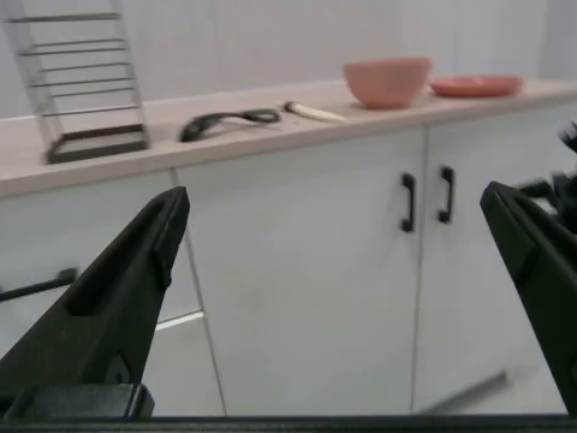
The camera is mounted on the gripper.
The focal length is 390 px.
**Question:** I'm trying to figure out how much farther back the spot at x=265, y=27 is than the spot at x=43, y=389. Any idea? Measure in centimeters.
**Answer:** Just about 99.2 cm.

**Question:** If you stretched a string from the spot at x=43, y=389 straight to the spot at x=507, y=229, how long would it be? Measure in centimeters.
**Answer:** ~12.1 cm

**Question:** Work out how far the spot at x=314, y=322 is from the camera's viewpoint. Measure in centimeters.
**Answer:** That's 68.0 cm.

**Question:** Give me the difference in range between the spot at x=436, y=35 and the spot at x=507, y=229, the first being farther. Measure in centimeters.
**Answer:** About 115.9 cm further away.

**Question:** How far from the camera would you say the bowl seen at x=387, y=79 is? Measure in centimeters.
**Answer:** Roughly 61.7 cm.

